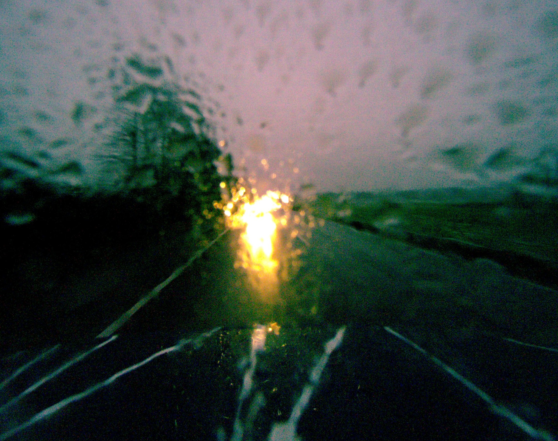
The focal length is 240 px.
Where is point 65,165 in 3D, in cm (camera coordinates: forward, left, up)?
(780, 737, 189)

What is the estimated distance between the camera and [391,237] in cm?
1181

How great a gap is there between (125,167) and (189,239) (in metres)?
16.2

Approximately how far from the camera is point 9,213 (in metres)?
6.14

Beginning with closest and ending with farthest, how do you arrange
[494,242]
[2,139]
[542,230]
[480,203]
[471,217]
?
1. [2,139]
2. [494,242]
3. [542,230]
4. [471,217]
5. [480,203]

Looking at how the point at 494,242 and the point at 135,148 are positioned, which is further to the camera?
the point at 135,148

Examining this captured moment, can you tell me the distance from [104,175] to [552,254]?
1126 inches

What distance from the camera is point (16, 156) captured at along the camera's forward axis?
19.9ft

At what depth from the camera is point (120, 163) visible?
23298mm

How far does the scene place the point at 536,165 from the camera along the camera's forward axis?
64.9 metres

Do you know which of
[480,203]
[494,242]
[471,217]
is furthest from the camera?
[480,203]

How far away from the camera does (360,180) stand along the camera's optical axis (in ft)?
8.91

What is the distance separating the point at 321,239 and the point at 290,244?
189 centimetres

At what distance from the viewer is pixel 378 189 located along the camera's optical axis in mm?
2394

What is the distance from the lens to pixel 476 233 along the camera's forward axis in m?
18.9

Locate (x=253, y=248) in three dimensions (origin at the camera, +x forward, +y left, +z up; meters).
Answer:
(8.59, 0.92, -0.97)

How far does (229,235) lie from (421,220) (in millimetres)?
25536

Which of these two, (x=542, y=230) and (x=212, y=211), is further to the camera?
(x=212, y=211)

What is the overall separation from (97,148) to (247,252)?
22.8m

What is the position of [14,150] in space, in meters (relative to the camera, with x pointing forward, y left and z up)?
(6.12, 7.32, 1.92)

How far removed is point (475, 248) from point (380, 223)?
39.8 feet

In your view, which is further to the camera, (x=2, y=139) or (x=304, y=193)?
(x=2, y=139)

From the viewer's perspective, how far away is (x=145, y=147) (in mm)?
22302
